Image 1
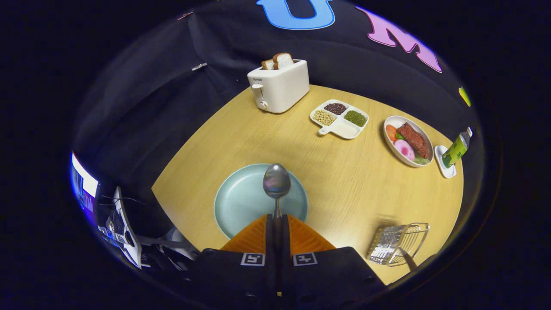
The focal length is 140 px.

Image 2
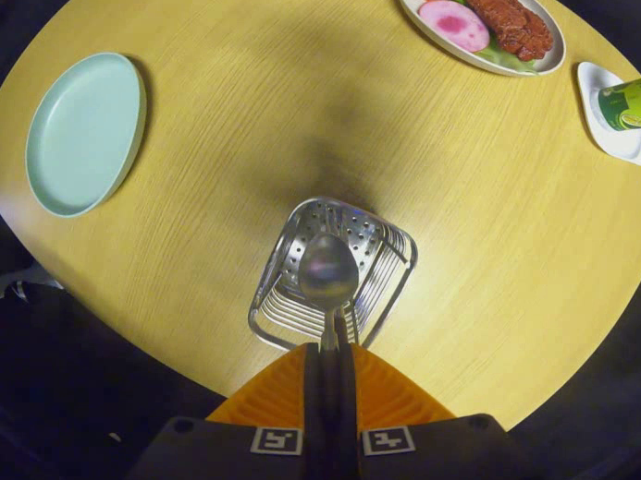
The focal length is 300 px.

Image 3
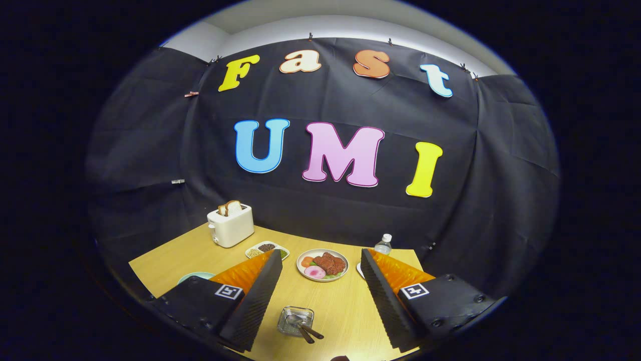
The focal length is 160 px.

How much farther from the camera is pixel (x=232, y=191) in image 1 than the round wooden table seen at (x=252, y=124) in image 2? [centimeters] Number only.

4.1

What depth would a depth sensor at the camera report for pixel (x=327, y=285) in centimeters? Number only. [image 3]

45.4

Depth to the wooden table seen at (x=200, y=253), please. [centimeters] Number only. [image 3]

49.6

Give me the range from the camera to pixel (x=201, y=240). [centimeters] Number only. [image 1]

24.0

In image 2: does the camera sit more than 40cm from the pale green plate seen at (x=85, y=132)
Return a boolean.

False

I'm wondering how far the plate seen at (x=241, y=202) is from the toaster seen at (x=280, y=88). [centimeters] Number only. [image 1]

35.3

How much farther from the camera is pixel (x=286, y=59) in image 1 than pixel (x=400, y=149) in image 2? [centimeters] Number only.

9.4

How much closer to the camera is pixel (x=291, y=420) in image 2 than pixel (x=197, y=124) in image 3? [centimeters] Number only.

65.4

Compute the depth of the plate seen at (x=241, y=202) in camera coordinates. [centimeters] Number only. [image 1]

27.7

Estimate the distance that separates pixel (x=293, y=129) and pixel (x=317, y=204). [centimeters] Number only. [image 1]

24.6

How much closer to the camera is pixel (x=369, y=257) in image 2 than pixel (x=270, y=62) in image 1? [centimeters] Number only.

7.7

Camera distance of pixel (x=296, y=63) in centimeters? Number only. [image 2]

23.4

